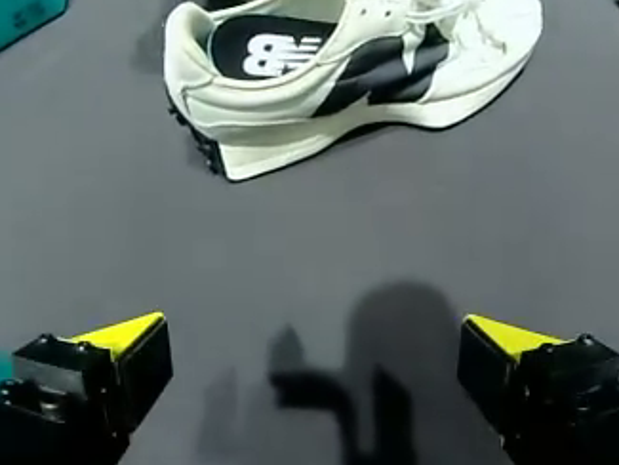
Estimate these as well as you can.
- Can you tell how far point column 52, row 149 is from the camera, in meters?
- 0.317 m
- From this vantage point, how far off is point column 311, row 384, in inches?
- 9.6 in
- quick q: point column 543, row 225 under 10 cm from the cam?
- no
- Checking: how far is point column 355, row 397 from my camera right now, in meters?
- 0.238 m
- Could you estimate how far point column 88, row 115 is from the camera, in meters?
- 0.322 m
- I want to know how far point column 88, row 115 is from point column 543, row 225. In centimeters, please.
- 39.0 cm
